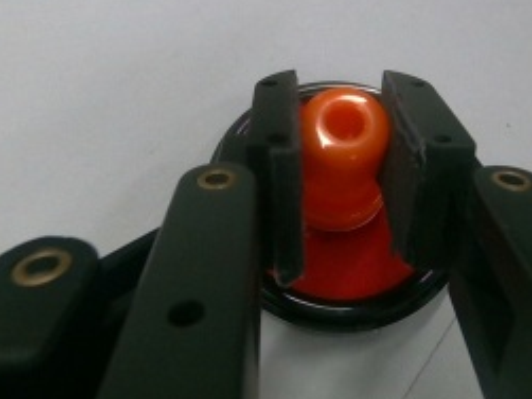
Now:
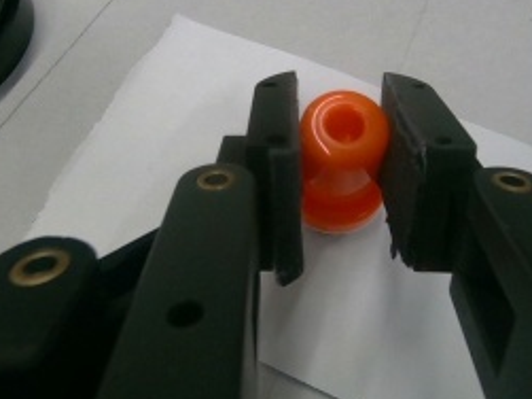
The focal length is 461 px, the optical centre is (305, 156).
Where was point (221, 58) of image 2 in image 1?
out of view
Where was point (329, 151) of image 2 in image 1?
moved
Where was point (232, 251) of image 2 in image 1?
on the gripper
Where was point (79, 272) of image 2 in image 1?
on the gripper
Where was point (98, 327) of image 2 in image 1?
on the gripper
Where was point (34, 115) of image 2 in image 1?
hidden
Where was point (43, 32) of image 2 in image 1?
hidden
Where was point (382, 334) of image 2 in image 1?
out of view
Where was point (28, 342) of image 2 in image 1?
on the gripper
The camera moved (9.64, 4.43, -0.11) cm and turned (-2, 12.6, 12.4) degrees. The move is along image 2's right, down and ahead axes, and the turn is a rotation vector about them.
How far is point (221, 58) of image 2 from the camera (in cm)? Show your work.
Match in image 1: out of view, so can't triangulate
Depth: about 13.6 cm
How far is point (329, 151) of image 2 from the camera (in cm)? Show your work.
Match in image 1: it moved, so can't triangulate
Depth: about 9.7 cm
